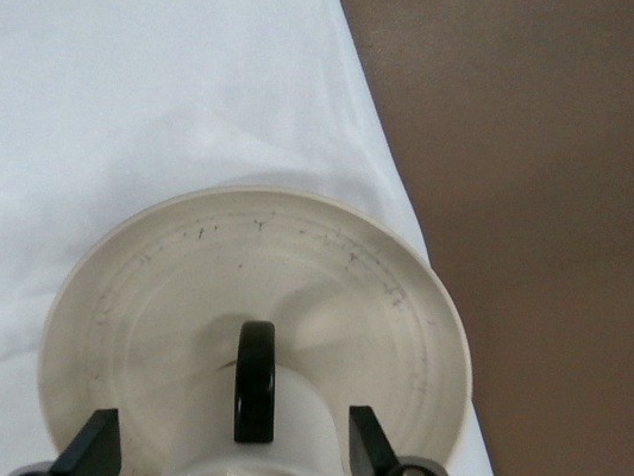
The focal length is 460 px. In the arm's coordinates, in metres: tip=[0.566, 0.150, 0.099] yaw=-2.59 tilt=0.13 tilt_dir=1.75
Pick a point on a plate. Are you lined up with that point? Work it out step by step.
Plate: pixel (239, 254)
Where the gripper would land: (241, 379)
Offset right in the image ≈ -0.005 m
Offset up in the image ≈ 0.037 m
Image right, in the arm's axes = (cos(yaw), sin(yaw)) = (cos(-2.59), sin(-2.59)) = (-0.852, -0.524)
Image up, in the arm's axes = (-sin(yaw), cos(yaw)) = (0.524, -0.852)
Move = offset right × image right + offset up × image up = -0.005 × (-0.852, -0.524) + 0.037 × (0.524, -0.852) = (0.024, -0.029) m
Target = tip + move = (0.566, 0.150) + (0.024, -0.029) = (0.590, 0.121) m
Length of the move = √(0.024² + (-0.029)²) = 0.038 m
Lined up (within 0.02 m)? 0.038 ≥ 0.02, so no
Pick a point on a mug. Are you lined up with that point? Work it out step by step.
Mug: pixel (297, 437)
Where the gripper would land: (241, 379)
Offset right in the image ≈ 0.024 m
Offset up in the image ≈ -0.039 m
Image right, in the arm's axes = (cos(yaw), sin(yaw)) = (cos(-2.59), sin(-2.59)) = (-0.852, -0.524)
Image up, in the arm's axes = (-sin(yaw), cos(yaw)) = (0.524, -0.852)
Move = offset right × image right + offset up × image up = 0.024 × (-0.852, -0.524) + (-0.039) × (0.524, -0.852) = (-0.041, 0.021) m
Target = tip + move = (0.566, 0.150) + (-0.041, 0.021) = (0.525, 0.171) m
Length of the move = √((-0.041)² + 0.021²) = 0.046 m
Lined up (within 0.02 m)? 0.046 ≥ 0.02, so no
